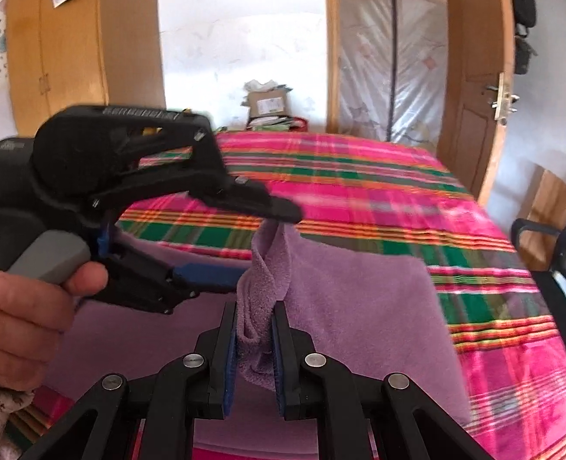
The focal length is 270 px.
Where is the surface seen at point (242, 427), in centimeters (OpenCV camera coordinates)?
(-2.1, 11.7, 12.5)

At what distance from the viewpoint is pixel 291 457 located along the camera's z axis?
0.366 ft

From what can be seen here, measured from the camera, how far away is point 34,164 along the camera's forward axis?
0.250 feet

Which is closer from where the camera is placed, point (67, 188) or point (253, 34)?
point (67, 188)

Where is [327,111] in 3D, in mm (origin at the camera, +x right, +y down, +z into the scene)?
(259, -660, 1378)

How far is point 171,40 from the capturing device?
46.19 inches

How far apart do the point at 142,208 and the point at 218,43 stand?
52.11 inches

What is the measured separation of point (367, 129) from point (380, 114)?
0.14 m

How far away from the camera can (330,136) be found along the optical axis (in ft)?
2.10

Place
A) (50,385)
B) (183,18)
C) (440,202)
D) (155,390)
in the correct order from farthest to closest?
(183,18) → (440,202) → (50,385) → (155,390)

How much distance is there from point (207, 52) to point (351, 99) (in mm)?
930

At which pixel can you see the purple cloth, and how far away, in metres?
(367, 314), 0.182 metres

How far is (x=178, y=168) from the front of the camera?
11.6 cm

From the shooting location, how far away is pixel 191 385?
6.5 centimetres

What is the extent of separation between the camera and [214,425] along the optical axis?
125 mm

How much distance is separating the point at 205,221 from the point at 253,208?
19.9 cm

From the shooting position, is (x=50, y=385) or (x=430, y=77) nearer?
(x=50, y=385)

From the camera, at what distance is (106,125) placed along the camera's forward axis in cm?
8.6
